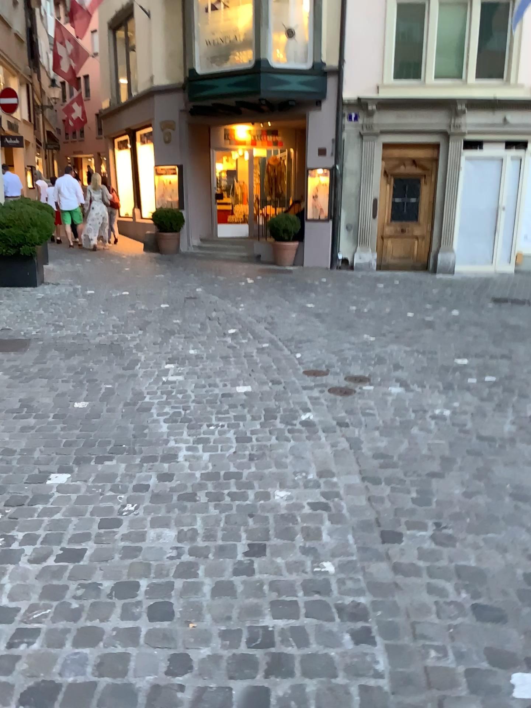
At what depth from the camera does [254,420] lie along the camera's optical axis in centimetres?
354

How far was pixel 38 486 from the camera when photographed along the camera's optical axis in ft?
8.74

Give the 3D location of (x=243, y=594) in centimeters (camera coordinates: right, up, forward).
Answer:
(-7, -83, 196)

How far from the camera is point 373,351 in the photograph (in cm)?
479

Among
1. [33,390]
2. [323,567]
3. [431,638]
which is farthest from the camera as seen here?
[33,390]

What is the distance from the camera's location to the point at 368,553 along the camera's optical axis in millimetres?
2213

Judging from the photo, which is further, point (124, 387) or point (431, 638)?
point (124, 387)

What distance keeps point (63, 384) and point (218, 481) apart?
1840 mm

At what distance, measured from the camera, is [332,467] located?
2.94 m

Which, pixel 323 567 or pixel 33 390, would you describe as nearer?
pixel 323 567

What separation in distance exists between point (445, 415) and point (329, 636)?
2084 millimetres

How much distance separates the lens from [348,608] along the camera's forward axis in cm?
191

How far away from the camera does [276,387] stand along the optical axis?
13.6 feet

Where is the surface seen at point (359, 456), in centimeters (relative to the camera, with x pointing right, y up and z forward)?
(50, -58, 307)

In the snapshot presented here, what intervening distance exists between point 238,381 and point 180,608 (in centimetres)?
245

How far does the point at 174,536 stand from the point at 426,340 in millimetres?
3282

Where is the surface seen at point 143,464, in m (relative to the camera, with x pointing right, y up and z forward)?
(-0.60, -0.59, 2.92)

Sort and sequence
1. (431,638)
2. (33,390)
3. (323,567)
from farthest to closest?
(33,390), (323,567), (431,638)

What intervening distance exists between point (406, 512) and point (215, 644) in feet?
3.61

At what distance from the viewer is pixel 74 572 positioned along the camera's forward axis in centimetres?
206

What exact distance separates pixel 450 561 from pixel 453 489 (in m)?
0.59

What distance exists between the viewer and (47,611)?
1.87 meters
